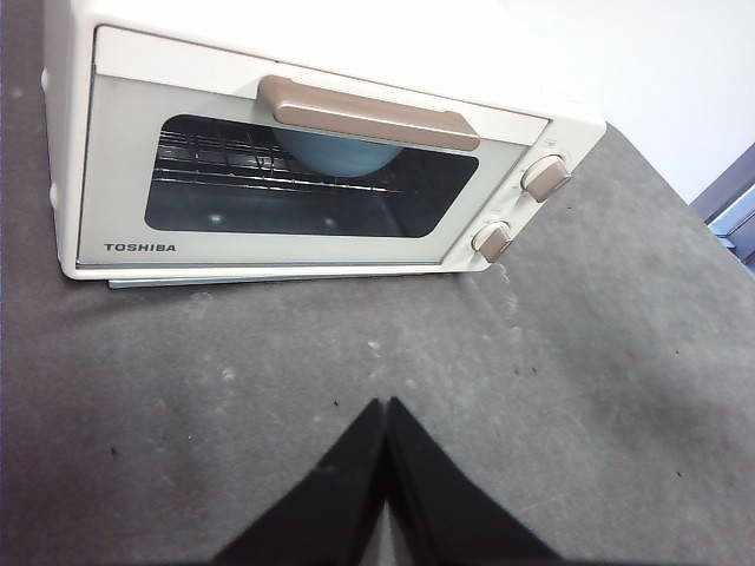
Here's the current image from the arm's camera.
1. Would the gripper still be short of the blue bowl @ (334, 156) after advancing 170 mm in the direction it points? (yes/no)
Yes
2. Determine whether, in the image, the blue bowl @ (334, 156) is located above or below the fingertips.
Above
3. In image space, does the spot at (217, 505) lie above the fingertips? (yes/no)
No
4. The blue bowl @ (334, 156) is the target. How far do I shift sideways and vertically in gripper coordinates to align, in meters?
left 0.034, up 0.027
